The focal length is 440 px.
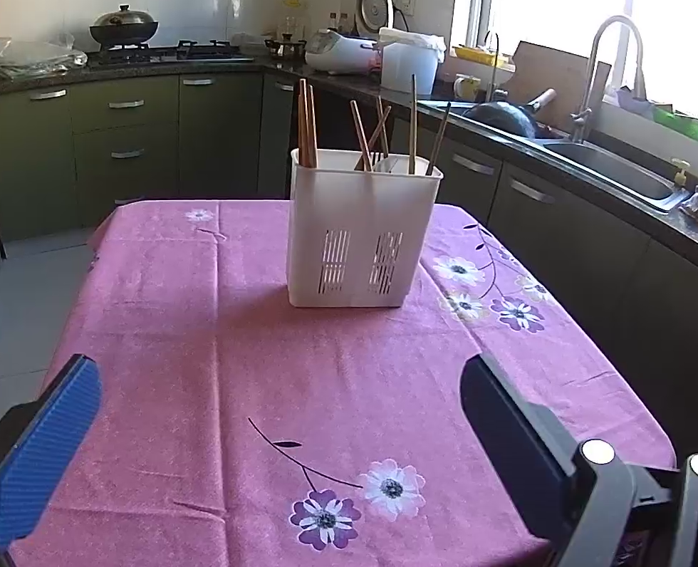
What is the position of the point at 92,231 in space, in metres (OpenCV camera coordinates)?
(-1.167, -0.223, 1.747)

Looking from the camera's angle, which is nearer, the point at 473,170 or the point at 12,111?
the point at 473,170

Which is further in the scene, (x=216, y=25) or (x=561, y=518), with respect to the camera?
(x=216, y=25)

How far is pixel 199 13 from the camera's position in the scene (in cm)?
192.5

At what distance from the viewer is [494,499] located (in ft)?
0.994

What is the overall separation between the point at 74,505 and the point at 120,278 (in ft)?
0.950

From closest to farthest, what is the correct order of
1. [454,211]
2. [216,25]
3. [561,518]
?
[561,518] → [454,211] → [216,25]

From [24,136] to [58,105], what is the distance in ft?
0.642

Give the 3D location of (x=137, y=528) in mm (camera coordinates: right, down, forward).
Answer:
(-132, 169, 235)

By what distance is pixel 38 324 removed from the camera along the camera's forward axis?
1.279 metres

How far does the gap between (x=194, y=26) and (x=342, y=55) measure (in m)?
1.017

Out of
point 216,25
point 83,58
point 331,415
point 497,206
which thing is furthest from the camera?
point 216,25

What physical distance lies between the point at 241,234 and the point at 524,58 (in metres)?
1.345

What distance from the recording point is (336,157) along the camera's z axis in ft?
1.447

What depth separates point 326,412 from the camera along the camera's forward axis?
35.9 cm

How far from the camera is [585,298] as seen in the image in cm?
87.3

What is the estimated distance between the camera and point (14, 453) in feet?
0.208

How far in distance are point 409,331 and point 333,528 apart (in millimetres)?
238

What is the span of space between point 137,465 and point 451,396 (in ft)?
0.904

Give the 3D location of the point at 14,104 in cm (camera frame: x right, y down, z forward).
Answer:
(-127.7, -67.7, 122.2)

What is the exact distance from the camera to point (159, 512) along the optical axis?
0.250 m

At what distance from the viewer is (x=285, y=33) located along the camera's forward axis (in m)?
2.100

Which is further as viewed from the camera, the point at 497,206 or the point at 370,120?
the point at 370,120
